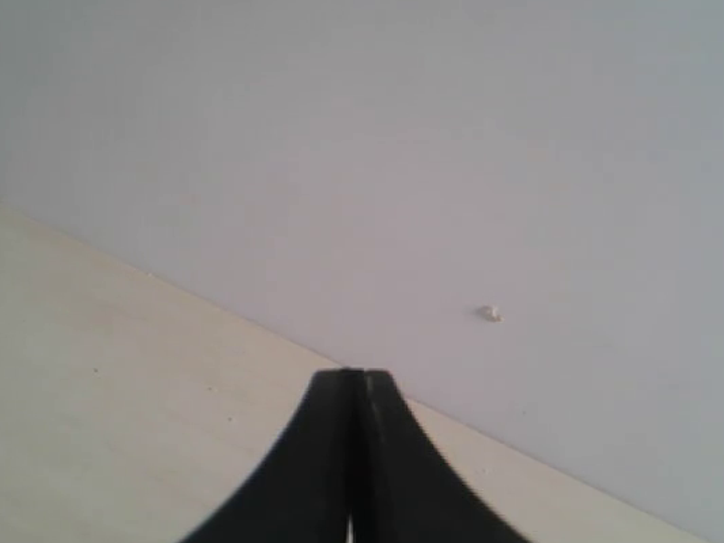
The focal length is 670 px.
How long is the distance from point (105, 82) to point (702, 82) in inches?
21.70

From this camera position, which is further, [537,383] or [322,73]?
[537,383]

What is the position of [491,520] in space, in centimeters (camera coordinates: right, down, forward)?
(1.4, 2.7, 7.5)

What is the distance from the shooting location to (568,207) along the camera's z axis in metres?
0.642

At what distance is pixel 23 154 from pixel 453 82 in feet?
1.459

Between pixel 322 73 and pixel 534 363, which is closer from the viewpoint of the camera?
pixel 322 73

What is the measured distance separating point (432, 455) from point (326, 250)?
0.603m

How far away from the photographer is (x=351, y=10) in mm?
593

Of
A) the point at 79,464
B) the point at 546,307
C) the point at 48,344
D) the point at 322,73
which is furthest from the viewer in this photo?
the point at 546,307

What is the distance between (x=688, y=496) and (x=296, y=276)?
0.487m

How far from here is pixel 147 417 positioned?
0.512m

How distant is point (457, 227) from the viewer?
664mm

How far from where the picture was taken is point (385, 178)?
2.138ft

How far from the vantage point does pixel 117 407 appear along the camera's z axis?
506 millimetres

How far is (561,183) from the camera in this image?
2.079ft

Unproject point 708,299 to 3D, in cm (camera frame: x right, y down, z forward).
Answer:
(33.5, 2.6, 66.2)

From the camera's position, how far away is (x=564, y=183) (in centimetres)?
63.4

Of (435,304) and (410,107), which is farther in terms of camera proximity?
(435,304)

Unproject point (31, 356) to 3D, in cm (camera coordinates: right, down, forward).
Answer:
(-25.2, 6.4, 51.4)

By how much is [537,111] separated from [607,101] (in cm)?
6.1

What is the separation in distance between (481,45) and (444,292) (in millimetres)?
246

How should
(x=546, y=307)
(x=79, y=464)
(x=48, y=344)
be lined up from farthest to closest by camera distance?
1. (x=546, y=307)
2. (x=48, y=344)
3. (x=79, y=464)

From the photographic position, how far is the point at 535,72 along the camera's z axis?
1.958 ft
